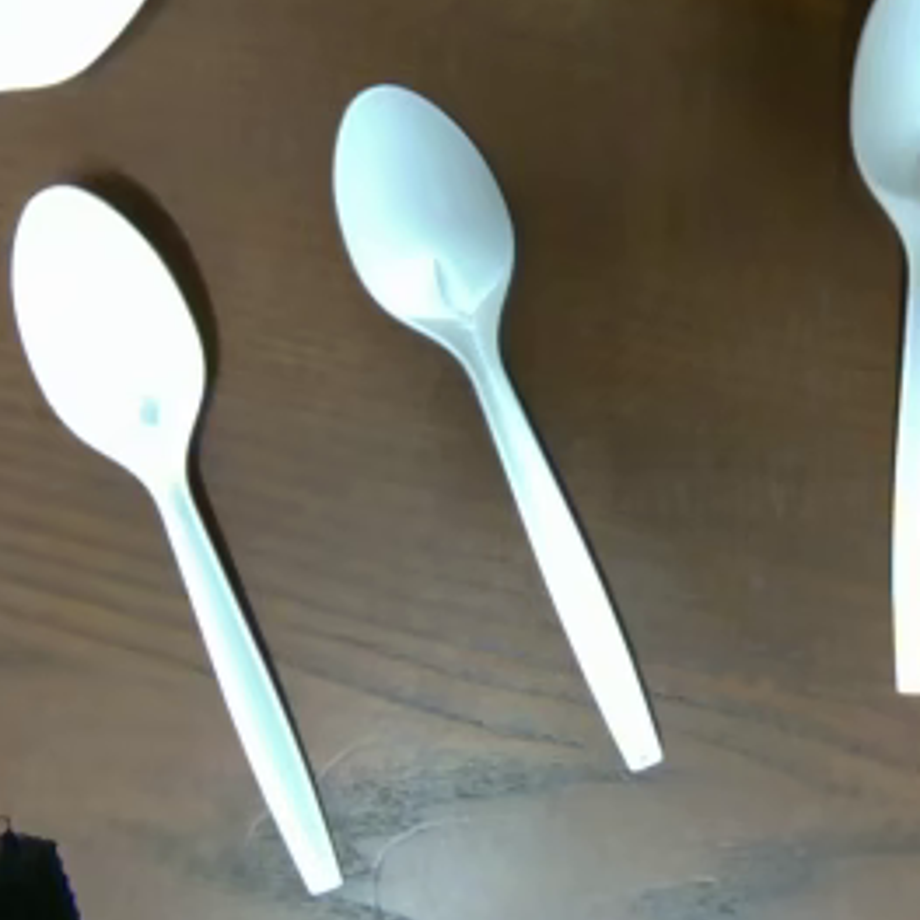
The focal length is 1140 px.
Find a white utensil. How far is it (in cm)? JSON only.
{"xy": [414, 183], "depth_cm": 25.8}
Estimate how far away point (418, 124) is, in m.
0.26
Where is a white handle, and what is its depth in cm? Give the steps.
Pixel: (243, 669)
Endpoints: (167, 487), (328, 889)
Apparent span = sqrt((328 - 167)^2 + (889 - 487)^2) = 433 px
Real span: about 10.0 cm
Distance = focal length * real span / apparent span = 1140 * 10.0 / 433 = 26.3 cm
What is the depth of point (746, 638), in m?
0.26
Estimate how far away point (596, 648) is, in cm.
26.3
